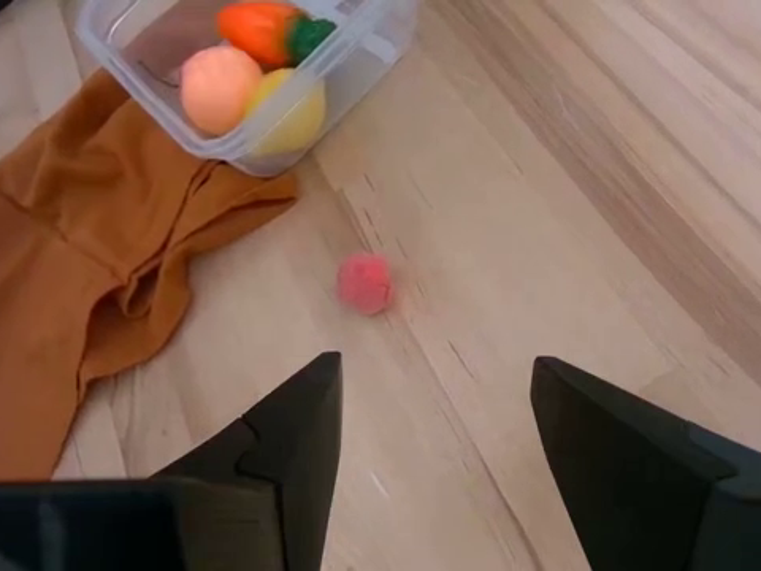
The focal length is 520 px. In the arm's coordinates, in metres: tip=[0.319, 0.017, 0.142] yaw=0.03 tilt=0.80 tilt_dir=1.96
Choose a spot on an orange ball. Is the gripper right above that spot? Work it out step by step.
Orange ball: at (221, 72)
Where the gripper would land: (512, 441)
Error right in the picture: about -0.141 m
Error up in the picture: about 0.207 m
Picture right, in the arm's axes = (cos(yaw), sin(yaw)) = (cos(0.03), sin(0.03)) = (1.000, 0.030)
Picture up, in the arm's axes = (-sin(yaw), cos(yaw)) = (-0.030, 1.000)
Move = error right * picture right + error up * picture up = -0.141 * (1.000, 0.030) + 0.207 * (-0.030, 1.000) = (-0.147, 0.203) m
New position = tip + move = (0.319, 0.017) + (-0.147, 0.203) = (0.172, 0.220) m
Length of the move = sqrt((-0.147)^2 + 0.203^2) = 0.251 m
Lined up (within 0.02 m)? 0.251 >= 0.02, so no
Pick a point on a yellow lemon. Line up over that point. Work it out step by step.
Yellow lemon: at (292, 135)
Where the gripper would land: (512, 441)
Error right in the picture: about -0.102 m
Error up in the picture: about 0.166 m
Picture right, in the arm's axes = (cos(yaw), sin(yaw)) = (cos(0.03), sin(0.03)) = (1.000, 0.030)
Picture up, in the arm's axes = (-sin(yaw), cos(yaw)) = (-0.030, 1.000)
Move = error right * picture right + error up * picture up = -0.102 * (1.000, 0.030) + 0.166 * (-0.030, 1.000) = (-0.107, 0.163) m
New position = tip + move = (0.319, 0.017) + (-0.107, 0.163) = (0.212, 0.180) m
Length of the move = sqrt((-0.107)^2 + 0.163^2) = 0.195 m
Lined up before moving (within 0.02 m)? 0.195 >= 0.02, so no
